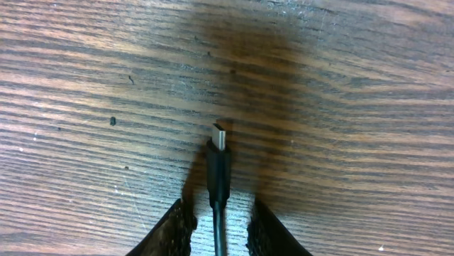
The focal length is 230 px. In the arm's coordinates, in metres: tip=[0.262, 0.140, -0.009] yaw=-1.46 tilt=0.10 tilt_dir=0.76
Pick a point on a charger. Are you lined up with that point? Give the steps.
Charger: pixel (218, 178)
Spot straight below the gripper: (224, 209)
Offset right in the image ~ -0.002 m
Offset up in the image ~ 0.014 m
Image right, in the arm's axes = (cos(yaw), sin(yaw)) = (cos(-1.46), sin(-1.46)) = (0.111, -0.994)
Image up, in the arm's axes = (-sin(yaw), cos(yaw)) = (0.994, 0.111)
Move = offset right * image right + offset up * image up = -0.002 * (0.111, -0.994) + 0.014 * (0.994, 0.111) = (0.014, 0.004) m
Target = tip + move = (0.262, 0.140) + (0.014, 0.004) = (0.276, 0.144) m
Length of the move = sqrt(0.014**2 + 0.004**2) = 0.015 m
Lined up (within 0.02 m)? 0.015 < 0.02, so yes
